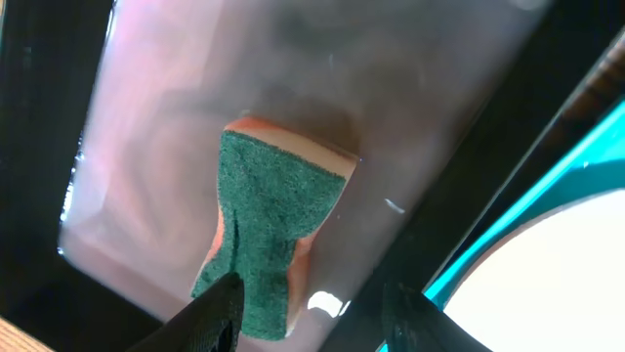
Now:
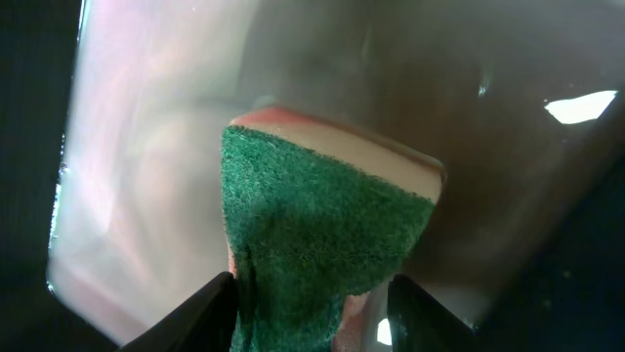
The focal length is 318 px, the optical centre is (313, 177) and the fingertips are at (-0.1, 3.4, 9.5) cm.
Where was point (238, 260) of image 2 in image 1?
[227, 217]
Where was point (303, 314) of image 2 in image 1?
[269, 247]
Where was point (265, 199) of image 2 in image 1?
[247, 176]
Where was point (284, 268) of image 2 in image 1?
[258, 218]
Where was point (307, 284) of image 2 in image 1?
[272, 227]
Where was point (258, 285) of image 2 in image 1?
[239, 231]
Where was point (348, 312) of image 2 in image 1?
[297, 252]
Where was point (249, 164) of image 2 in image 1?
[237, 154]
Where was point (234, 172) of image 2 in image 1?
[227, 159]
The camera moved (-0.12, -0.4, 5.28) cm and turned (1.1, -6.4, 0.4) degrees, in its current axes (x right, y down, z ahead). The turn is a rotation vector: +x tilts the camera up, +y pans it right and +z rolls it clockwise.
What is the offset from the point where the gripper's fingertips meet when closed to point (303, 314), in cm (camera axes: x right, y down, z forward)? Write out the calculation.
Same point in image 1: (269, 247)
Lens distortion: small
With the camera's turn undone = (269, 247) rotated by (-1.1, 6.4, -0.4) degrees = (305, 253)
Shift in y = 253 - 314 = -61 px
Pixels from centre = 253 - 177 = 76 px
Depth = (focal length * move down - pixels from centre * move ahead) / shift = (318 * (-0.4) - 76 * 5.28) / (-61) = (-127.2 - 401.28) / (-61) = -528.48 / (-61) = 8.7 cm
Right of the camera = (x - centre x) * depth / focal length = (303 - 313) * 8.7 / 318 = -0.3 cm
Down from the camera = (y - centre y) * depth / focal length = (314 - 177) * 8.7 / 318 = 3.7 cm
Offset = (right, down, depth) - fingertips = (-0.3, 3.7, 8.7) - (-0.1, 3.4, 9.5) = (-0.2, 0.3, -0.8) cm
Would closing now pinch that exact spot? yes
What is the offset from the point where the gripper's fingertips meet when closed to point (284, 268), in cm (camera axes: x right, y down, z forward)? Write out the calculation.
Same point in image 1: (258, 218)
Lens distortion: small
With the camera's turn undone = (258, 218) rotated by (-1.1, 6.4, -0.4) degrees = (294, 224)
Shift in y = 224 - 268 = -44 px
Pixels from centre = 224 - 177 = 47 px
Depth = (focal length * move down - pixels from centre * move ahead) / shift = (318 * (-0.4) - 47 * 5.28) / (-44) = (-127.2 - 248.16) / (-44) = -375.36 / (-44) = 8.5 cm
Right of the camera = (x - centre x) * depth / focal length = (284 - 313) * 8.5 / 318 = -0.8 cm
Down from the camera = (y - centre y) * depth / focal length = (268 - 177) * 8.5 / 318 = 2.4 cm
Offset = (right, down, depth) - fingertips = (-0.8, 2.4, 8.5) - (-0.1, 3.4, 9.5) = (-0.7, -1.0, -1.0) cm
Would closing now pinch that exact spot? maybe
